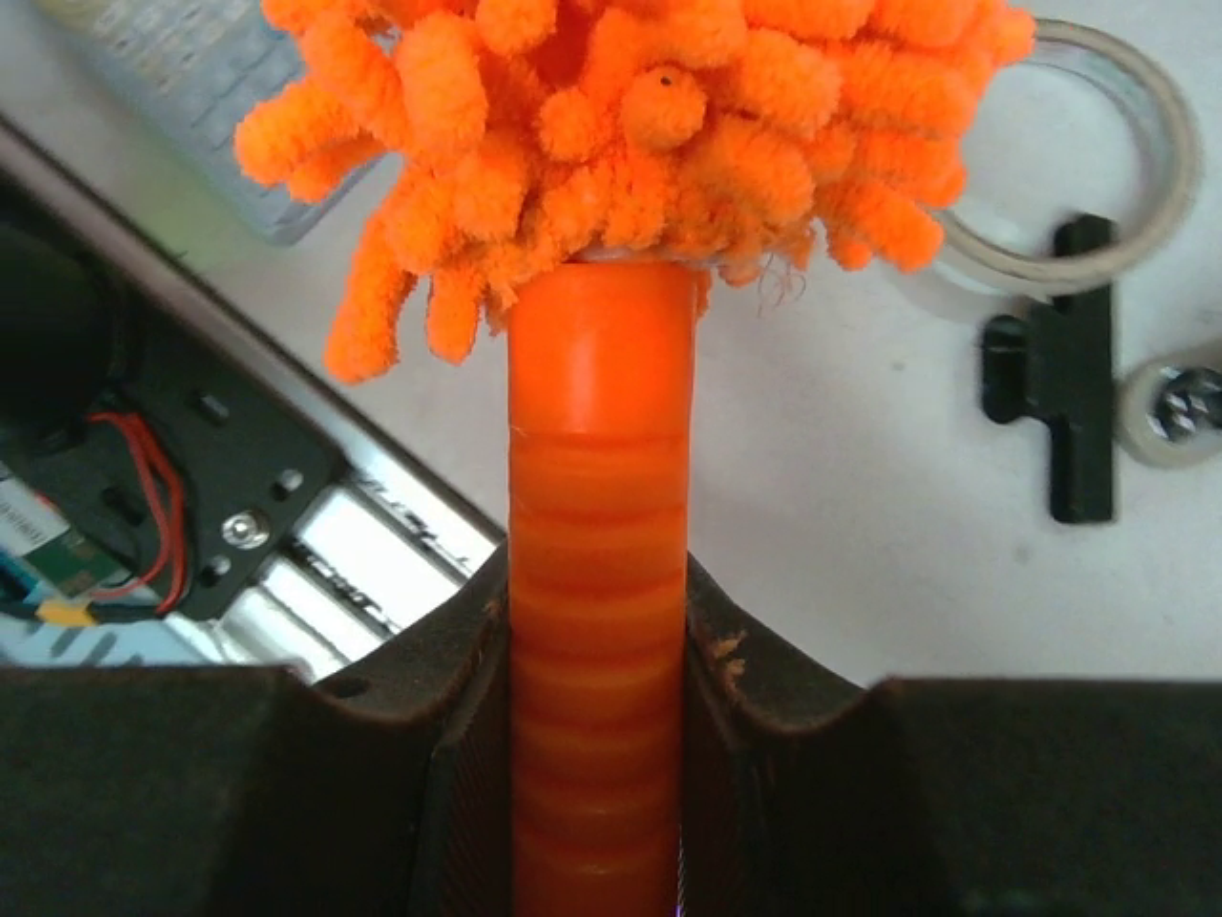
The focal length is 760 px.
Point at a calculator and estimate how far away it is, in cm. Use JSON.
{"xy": [193, 65], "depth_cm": 23.5}
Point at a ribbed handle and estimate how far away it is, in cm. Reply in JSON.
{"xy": [600, 333], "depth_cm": 8.7}
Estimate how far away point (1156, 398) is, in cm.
24.3
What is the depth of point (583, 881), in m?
0.10
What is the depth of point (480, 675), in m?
0.08
